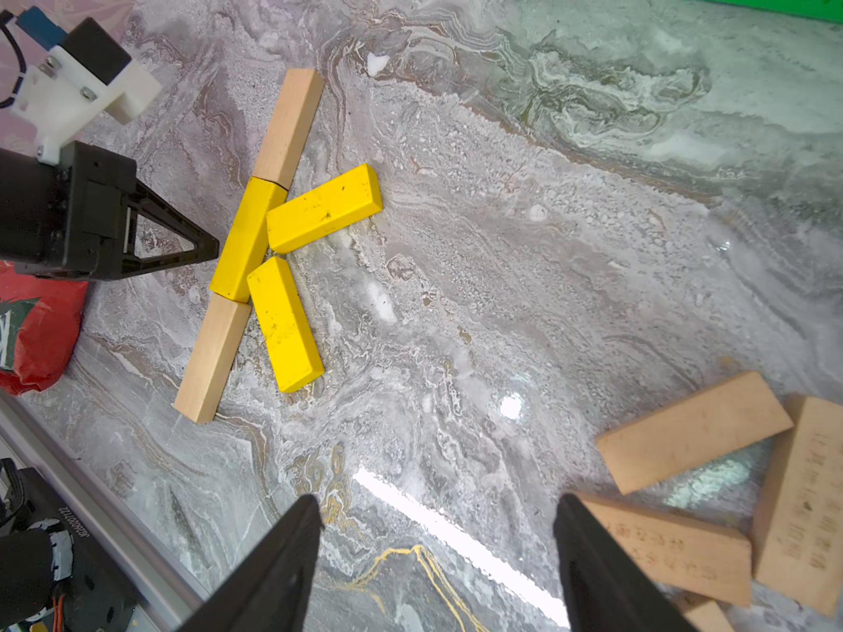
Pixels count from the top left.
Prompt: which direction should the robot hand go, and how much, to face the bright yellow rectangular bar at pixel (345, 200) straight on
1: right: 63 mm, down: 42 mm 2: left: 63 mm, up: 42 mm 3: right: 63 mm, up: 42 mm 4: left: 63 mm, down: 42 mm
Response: 2

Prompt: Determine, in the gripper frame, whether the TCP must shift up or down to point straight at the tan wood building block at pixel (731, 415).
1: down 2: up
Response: 1

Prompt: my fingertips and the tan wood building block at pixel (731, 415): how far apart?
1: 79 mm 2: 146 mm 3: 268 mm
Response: 2

